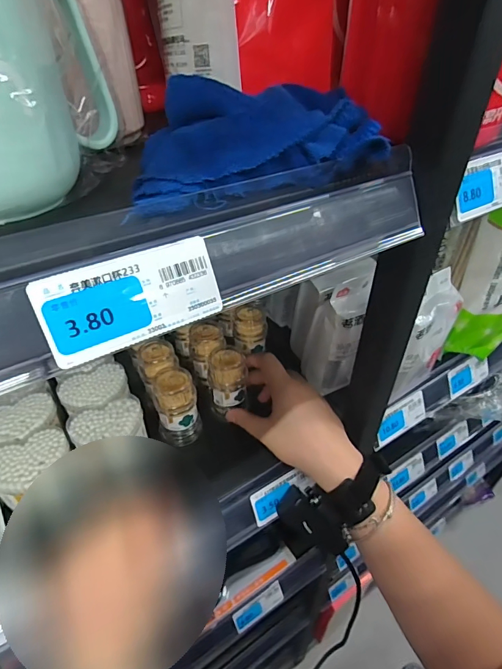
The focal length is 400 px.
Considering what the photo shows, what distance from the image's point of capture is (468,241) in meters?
0.424

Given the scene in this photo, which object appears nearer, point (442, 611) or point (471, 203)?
point (471, 203)

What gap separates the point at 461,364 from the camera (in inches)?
20.08

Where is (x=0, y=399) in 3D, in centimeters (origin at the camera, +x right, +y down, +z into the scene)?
(-22.9, 6.0, 36.6)

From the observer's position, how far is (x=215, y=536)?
340 mm

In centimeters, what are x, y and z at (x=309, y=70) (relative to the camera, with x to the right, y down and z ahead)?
(4.1, -18.4, 27.8)

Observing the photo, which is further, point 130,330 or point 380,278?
point 380,278

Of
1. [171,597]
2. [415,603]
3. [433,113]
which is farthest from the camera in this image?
[415,603]

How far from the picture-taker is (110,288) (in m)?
0.177

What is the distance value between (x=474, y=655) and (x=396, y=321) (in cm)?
27.1

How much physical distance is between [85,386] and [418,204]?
12.59 inches

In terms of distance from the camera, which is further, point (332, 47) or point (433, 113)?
point (332, 47)

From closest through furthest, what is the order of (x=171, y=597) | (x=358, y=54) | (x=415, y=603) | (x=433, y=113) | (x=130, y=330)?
(x=130, y=330) < (x=433, y=113) < (x=358, y=54) < (x=171, y=597) < (x=415, y=603)

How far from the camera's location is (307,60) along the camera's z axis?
273 mm

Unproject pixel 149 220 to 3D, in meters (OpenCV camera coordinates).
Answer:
(-0.051, -0.057, 0.201)

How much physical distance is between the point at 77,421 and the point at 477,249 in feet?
1.392

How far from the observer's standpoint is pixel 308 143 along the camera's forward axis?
0.217m

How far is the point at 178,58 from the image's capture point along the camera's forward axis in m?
0.264

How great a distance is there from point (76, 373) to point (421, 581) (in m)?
0.364

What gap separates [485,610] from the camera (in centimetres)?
32.8

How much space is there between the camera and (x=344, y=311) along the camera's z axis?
39.8 cm

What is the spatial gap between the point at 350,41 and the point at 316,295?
0.227m
